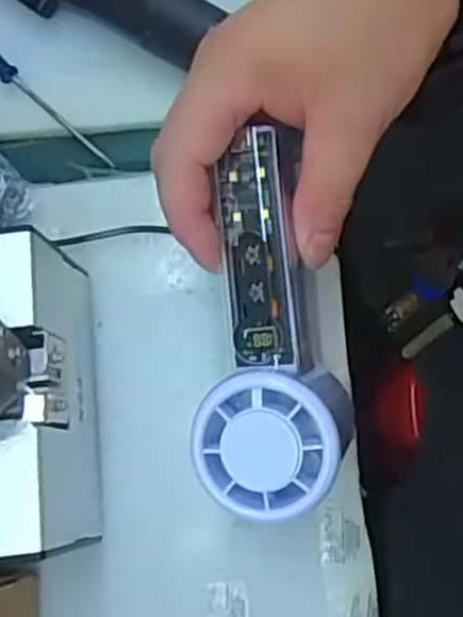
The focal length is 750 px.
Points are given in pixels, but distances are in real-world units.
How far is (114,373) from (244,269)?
0.323 feet

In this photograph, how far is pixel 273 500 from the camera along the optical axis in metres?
0.288

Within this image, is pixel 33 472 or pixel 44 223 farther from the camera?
pixel 44 223

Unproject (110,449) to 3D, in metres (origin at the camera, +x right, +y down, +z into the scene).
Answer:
(-0.055, 0.064, 0.351)

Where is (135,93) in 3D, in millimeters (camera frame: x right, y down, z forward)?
(-49, -112, 394)

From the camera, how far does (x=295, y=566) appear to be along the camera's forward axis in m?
0.331

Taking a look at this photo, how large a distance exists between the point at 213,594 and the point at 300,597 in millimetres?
38

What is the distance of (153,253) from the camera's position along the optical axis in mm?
372

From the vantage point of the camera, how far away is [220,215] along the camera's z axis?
11.81 inches

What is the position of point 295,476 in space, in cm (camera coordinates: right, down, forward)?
(2.4, 6.3, 28.2)

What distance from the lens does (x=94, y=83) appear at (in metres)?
0.395

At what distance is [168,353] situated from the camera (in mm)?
364

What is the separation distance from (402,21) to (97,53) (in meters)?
0.187

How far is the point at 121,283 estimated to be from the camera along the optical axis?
14.65 inches

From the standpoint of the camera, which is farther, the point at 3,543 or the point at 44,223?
the point at 44,223

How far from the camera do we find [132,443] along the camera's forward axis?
35.1cm

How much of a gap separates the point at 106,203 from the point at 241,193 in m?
0.106

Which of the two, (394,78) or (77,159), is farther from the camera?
(77,159)

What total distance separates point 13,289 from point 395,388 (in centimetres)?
36.1

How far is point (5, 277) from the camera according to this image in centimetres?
29.8
